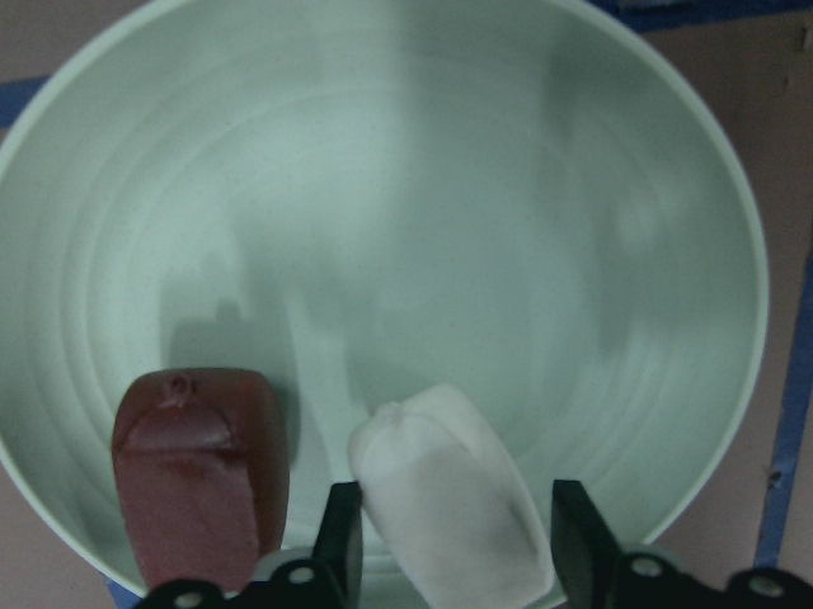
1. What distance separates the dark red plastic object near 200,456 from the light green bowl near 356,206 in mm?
71 mm
